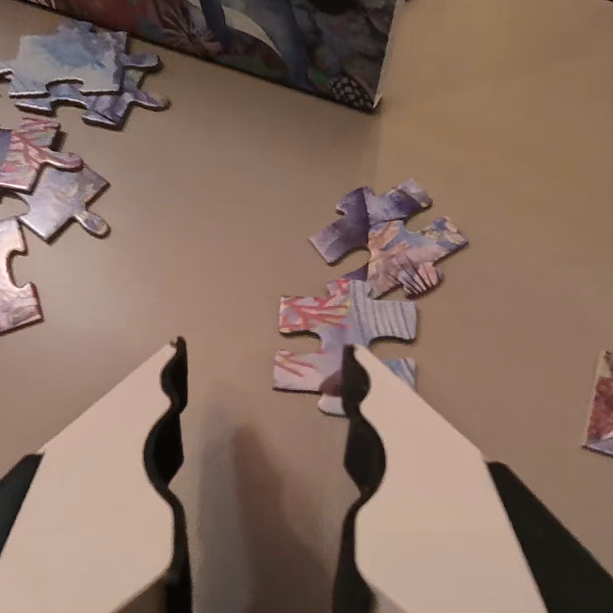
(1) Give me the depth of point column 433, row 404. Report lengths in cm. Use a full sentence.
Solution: The scene depth at point column 433, row 404 is 17.1 centimeters.
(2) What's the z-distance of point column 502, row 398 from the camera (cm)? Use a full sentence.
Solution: In this image, the depth of point column 502, row 398 is roughly 17.2 centimeters.
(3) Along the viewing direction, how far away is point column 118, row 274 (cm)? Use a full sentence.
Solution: The distance between the camera and point column 118, row 274 comes out to 19.2 centimeters.
